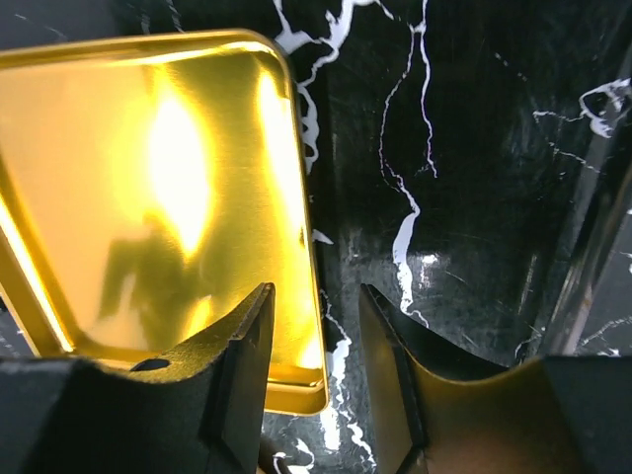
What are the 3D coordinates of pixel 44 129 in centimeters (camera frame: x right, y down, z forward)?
(-12.1, -4.9, 16.9)

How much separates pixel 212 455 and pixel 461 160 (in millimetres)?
116

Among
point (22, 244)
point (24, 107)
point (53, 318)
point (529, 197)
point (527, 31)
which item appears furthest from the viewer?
point (53, 318)

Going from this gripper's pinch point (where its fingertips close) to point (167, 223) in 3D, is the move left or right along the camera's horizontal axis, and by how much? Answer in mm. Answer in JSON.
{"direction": "left", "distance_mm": 68}

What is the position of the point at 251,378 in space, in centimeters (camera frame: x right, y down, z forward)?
(-1.8, 3.5, 9.9)

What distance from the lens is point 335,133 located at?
0.461 feet

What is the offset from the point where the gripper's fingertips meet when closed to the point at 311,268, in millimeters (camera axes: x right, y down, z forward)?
(-2, -8, 14)

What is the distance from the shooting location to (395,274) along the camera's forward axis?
0.533 feet

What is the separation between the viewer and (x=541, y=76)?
117 mm

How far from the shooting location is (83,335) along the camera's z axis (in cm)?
23.1

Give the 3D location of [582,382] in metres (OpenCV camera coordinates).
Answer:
(0.022, 0.012, 0.033)

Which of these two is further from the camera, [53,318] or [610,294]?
[53,318]

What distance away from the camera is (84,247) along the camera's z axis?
0.197 m

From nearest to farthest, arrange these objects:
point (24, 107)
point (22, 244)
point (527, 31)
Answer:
point (527, 31)
point (24, 107)
point (22, 244)

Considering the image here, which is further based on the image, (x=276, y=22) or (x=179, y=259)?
(x=179, y=259)

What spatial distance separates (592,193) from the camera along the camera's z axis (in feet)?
0.426

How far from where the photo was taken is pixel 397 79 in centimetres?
12.7

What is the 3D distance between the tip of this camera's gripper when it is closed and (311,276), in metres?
0.018

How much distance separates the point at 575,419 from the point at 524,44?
119 millimetres

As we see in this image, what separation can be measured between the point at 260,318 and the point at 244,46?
0.092m

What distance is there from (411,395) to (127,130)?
15.2 cm

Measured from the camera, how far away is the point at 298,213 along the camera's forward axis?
0.159 metres

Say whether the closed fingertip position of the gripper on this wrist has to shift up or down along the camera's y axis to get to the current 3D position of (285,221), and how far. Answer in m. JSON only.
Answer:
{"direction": "up", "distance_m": 0.028}

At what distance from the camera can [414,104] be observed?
129mm

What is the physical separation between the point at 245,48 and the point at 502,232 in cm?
11.3

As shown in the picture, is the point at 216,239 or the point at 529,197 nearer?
the point at 529,197

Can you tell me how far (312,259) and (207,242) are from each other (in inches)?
2.01
